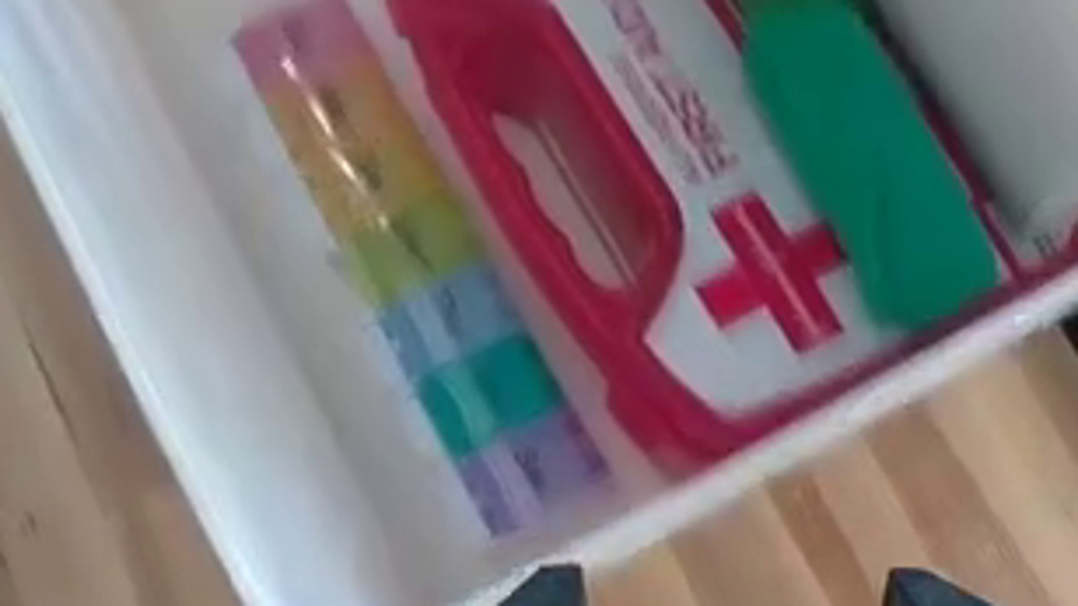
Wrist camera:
Side to side, the width of the rainbow pill organiser is about 0.046 metres.
Along the camera's viewing axis, the rainbow pill organiser is 0.429 metres out.
